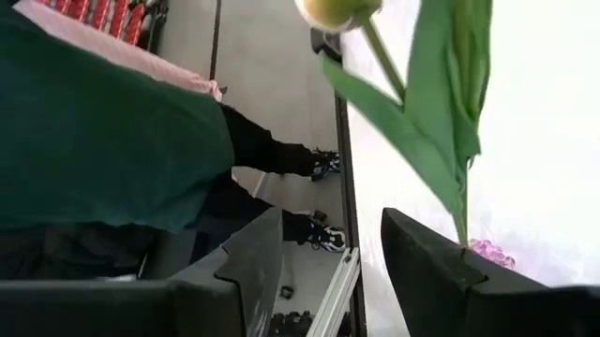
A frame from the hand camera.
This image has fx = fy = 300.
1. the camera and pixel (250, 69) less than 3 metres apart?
yes
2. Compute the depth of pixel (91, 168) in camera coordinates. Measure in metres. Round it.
0.48 metres
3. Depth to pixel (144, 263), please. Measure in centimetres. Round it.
108 centimetres
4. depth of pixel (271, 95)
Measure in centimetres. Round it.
192 centimetres
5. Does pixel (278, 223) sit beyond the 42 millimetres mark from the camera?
yes
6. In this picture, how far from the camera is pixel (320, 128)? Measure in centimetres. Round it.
158 centimetres
